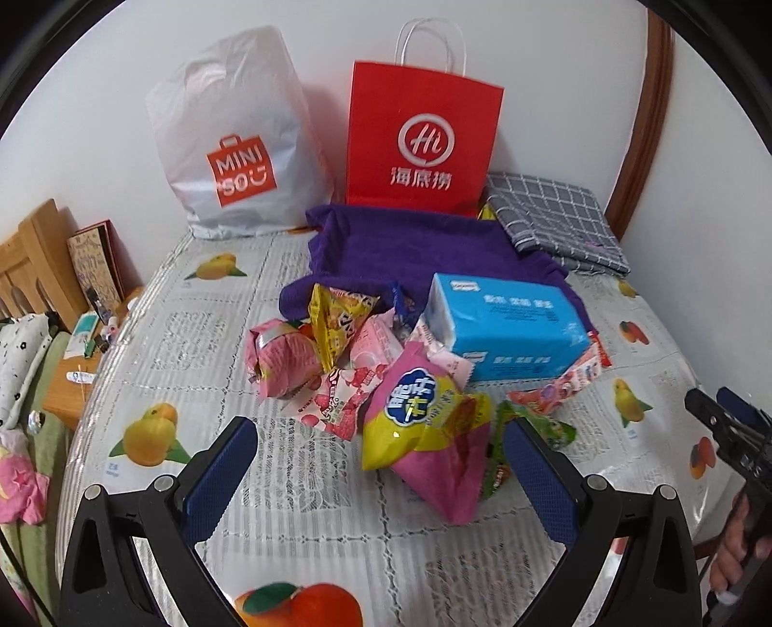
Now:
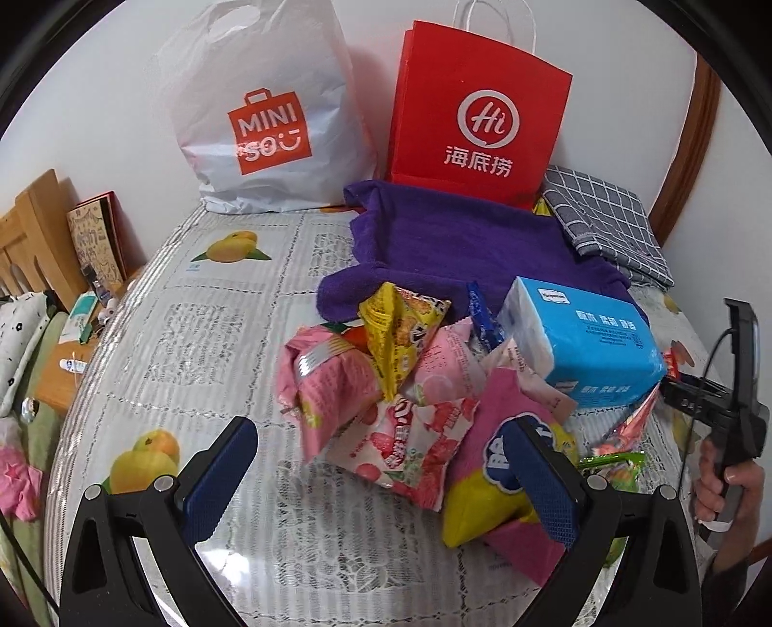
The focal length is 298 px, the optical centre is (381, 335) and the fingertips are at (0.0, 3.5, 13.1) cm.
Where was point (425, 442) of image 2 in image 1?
[346, 394]
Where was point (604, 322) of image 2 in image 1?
[514, 303]
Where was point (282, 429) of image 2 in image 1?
[252, 395]
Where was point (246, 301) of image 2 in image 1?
[228, 308]
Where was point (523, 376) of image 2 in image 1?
[430, 348]
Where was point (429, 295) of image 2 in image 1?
[361, 293]
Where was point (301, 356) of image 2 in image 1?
[259, 336]
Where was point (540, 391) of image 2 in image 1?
[443, 357]
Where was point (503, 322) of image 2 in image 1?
[428, 311]
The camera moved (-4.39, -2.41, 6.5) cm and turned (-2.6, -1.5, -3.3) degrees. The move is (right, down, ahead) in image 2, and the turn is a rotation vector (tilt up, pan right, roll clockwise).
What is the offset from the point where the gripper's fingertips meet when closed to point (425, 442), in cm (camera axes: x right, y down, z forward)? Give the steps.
Match in image 1: (346, 394)
Lens distortion: small
Corrected for the turn = (346, 394) rotated by (2.6, 1.5, 3.3) degrees = (351, 378)
Disparity in x = 351 - 425 = -74 px
Pixels from centre = 351 - 381 = -30 px
Depth = (focal length * move right - pixels from centre * move ahead) / disparity = (298 * (-4.39) - (-30) * 6.5) / (-74) = (-1308.22 - (-195)) / (-74) = -1113.22 / (-74) = 15.0 cm
Right of the camera: about 2.3 cm
Down from the camera: about 5.7 cm
Offset = (right, down, depth) - fingertips = (2.3, 5.7, 15.0) - (0.0, 3.5, 13.1) = (2.3, 2.2, 1.9) cm
Would closing now pinch that exact spot? no
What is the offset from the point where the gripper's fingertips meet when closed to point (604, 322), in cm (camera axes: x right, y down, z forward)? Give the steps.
Match in image 1: (514, 303)
Lens distortion: too large to triangulate
Depth: about 18.6 cm
Right of the camera: about 17.6 cm
Down from the camera: about -1.0 cm
Offset = (right, down, depth) - fingertips = (17.6, -1.0, 18.6) - (0.0, 3.5, 13.1) = (17.6, -4.5, 5.5) cm
Would closing now pinch that exact spot? no
